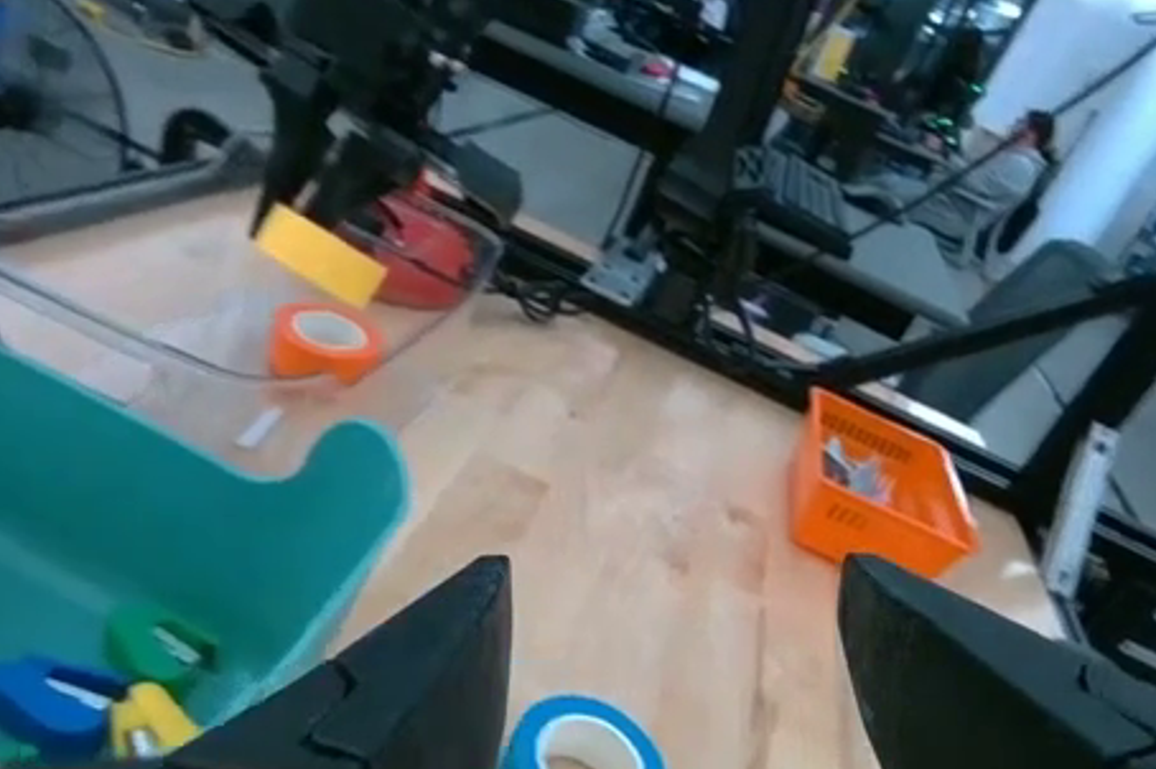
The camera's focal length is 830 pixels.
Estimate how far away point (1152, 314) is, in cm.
62.9
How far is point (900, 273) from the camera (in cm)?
105.3
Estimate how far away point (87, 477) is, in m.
0.29
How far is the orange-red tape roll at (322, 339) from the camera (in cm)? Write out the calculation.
Physical span ≈ 6.3 cm
Edge pixels: (270, 336), (382, 349)
Apparent span = √((382 − 270)² + (349 − 336)²) = 113 px
Depth = focal length × physical span / apparent span = 830 × 6.3 / 113 = 46.3 cm
